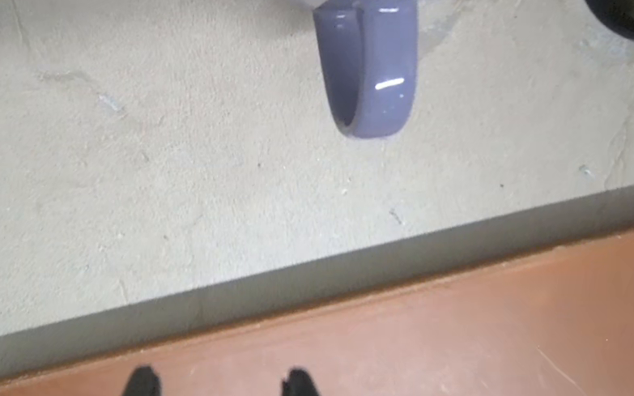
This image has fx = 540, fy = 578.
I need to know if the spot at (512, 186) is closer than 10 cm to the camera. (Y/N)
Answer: N.
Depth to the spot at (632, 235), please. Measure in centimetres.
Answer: 22.9 cm.
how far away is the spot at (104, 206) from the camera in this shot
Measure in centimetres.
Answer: 20.1 cm.
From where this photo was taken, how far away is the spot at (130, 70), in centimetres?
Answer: 19.1 cm.
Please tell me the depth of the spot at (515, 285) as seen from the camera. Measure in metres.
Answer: 0.235 m.
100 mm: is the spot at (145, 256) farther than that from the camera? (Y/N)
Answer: Y.
